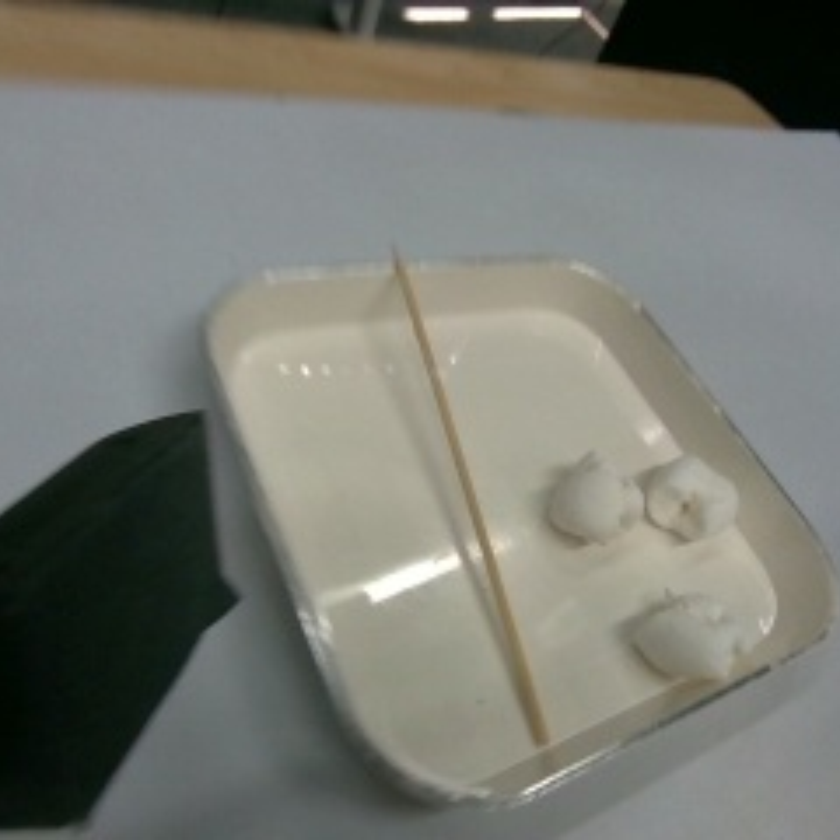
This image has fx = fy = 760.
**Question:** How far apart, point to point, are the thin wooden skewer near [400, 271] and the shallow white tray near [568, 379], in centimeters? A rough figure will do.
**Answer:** Around 7 centimeters.

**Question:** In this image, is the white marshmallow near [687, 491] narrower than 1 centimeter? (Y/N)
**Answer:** N.

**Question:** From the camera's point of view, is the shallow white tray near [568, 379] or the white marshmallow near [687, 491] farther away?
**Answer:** The shallow white tray.

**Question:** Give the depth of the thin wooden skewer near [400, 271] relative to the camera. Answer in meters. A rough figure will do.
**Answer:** Around 0.24 meters.

